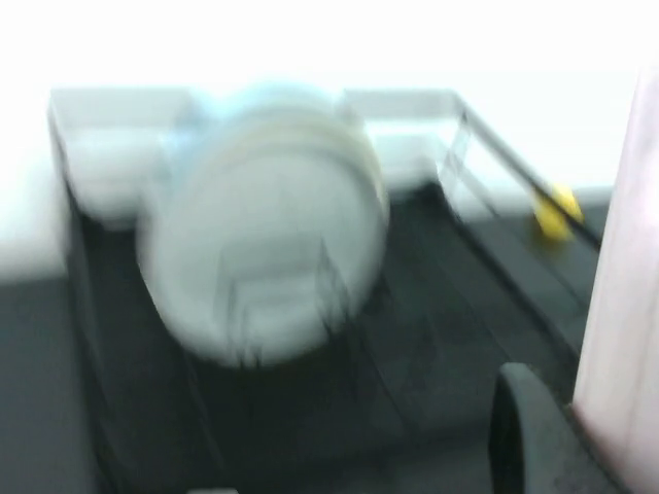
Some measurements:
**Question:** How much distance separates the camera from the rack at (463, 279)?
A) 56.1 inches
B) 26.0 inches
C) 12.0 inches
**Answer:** B

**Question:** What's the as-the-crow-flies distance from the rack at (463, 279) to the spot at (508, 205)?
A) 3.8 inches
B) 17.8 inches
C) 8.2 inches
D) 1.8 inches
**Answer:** C

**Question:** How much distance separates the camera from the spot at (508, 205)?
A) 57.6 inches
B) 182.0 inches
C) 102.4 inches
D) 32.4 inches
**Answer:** D

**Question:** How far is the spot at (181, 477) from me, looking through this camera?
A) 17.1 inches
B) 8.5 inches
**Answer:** A

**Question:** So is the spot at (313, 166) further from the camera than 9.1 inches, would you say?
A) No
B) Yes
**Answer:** B

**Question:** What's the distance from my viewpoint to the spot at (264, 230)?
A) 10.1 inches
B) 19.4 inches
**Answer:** B

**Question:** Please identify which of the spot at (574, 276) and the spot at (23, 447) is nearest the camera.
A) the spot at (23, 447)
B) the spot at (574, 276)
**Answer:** A

